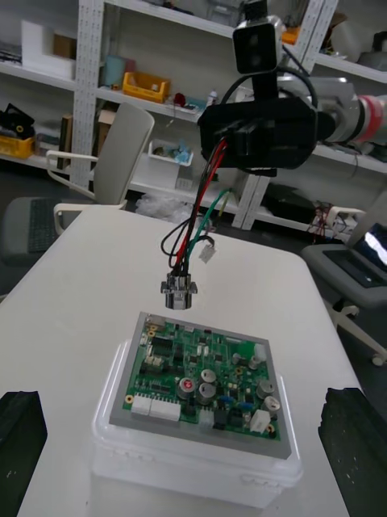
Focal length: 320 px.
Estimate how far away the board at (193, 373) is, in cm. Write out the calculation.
Actual size ≈ 17.1 cm
Opposite edges: (134, 361), (273, 390)
Size in pixels = √((273 − 134)² + (390 − 361)²) = 142 px
Distance from the camera = focal length × actual size ÷ size in pixels = 320 × 17.1 ÷ 142 = 38.5 cm
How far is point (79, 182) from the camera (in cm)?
284.7
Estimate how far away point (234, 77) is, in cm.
277.8
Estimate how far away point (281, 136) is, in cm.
30.7
